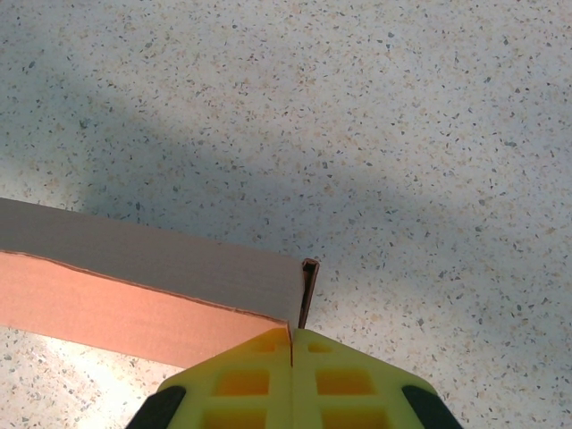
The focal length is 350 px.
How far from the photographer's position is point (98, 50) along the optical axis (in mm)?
249

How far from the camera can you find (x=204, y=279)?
0.099 metres

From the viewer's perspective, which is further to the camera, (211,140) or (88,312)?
(211,140)

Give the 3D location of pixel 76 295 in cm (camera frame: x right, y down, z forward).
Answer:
(-6.0, 2.2, 9.8)

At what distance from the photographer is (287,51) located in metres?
0.243

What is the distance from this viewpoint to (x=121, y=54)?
0.248m

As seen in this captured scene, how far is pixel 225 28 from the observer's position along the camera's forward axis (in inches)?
9.77

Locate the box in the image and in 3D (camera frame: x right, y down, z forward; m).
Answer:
[135,281], at (-0.040, 0.017, 0.092)

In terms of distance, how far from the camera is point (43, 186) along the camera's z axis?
23.1 cm

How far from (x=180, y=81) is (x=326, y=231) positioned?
0.145 meters

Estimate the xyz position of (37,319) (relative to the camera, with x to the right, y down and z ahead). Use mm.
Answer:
(-78, 32, 108)

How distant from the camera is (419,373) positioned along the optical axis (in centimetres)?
20.1

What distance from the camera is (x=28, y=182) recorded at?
232mm

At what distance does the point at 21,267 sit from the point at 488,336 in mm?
226

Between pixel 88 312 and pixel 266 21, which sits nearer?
pixel 88 312

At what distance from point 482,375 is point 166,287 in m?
0.193

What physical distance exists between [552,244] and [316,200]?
0.146 metres

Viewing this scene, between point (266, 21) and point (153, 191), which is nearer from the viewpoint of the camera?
point (153, 191)
